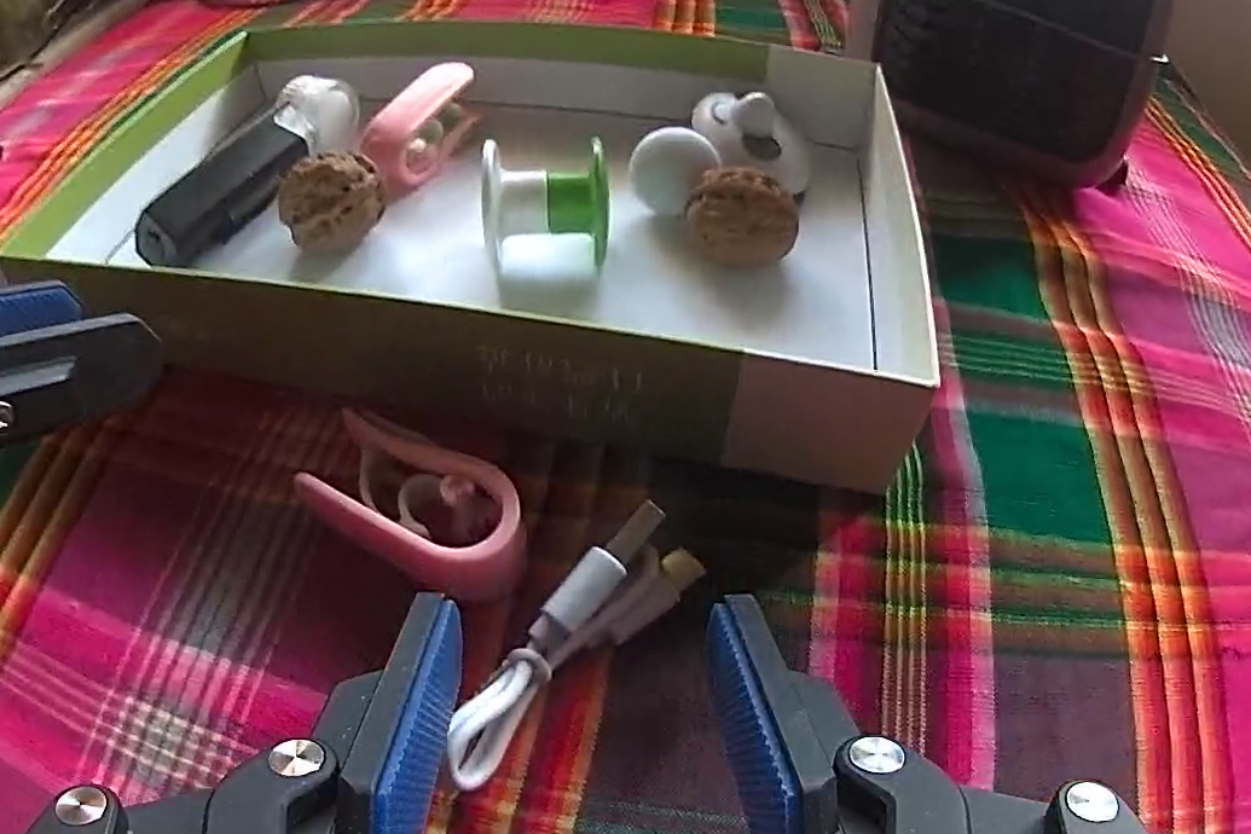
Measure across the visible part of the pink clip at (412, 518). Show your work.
Actual span ≈ 2.4 cm
Opposite edges: (386, 559), (455, 453)
Apparent span = √((455 − 386)² + (559 − 453)²) = 126 px
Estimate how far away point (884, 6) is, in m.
0.212
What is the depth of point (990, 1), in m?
0.187
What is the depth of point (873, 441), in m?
0.136
